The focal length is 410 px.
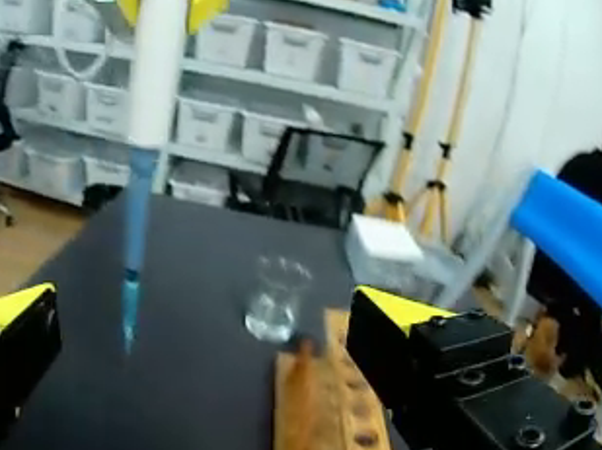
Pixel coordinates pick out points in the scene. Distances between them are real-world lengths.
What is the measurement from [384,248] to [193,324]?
0.33 m

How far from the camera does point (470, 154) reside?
98.36 inches

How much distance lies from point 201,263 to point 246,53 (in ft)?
4.70

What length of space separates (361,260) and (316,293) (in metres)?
0.10

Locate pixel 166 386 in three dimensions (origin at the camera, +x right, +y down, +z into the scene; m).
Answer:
(-0.123, 0.165, 0.372)

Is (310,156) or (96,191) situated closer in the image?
(310,156)

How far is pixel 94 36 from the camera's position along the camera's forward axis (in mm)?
1672

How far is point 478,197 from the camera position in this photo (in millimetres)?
2620

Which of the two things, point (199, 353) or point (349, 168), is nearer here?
point (199, 353)

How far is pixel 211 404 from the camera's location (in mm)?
369

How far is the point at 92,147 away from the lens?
2.07 meters

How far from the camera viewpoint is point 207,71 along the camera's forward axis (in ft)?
5.76

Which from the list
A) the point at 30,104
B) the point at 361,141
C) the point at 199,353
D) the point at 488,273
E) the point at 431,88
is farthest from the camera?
the point at 488,273

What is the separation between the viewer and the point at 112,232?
1.968 feet

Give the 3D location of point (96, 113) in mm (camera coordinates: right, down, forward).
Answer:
(-984, -525, 1761)

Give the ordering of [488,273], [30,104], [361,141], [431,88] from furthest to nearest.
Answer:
[488,273], [431,88], [30,104], [361,141]

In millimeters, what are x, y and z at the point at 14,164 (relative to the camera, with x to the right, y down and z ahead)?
(-1601, -292, 1898)

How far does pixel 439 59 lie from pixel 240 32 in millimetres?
1250

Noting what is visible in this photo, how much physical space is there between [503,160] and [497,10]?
3.174 feet

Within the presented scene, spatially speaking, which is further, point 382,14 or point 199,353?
point 382,14

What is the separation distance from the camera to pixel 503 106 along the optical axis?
238.8 cm

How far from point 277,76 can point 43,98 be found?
1231mm

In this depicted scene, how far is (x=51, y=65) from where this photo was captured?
200.5 cm
